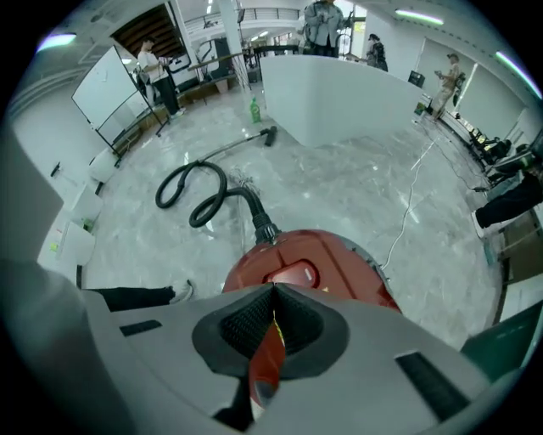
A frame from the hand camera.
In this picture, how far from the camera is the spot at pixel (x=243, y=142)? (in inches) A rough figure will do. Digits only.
35

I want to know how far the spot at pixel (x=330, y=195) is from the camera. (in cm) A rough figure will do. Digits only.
67

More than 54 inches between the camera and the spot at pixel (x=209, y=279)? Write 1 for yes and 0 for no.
0

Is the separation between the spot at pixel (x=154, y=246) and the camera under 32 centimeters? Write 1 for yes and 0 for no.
0

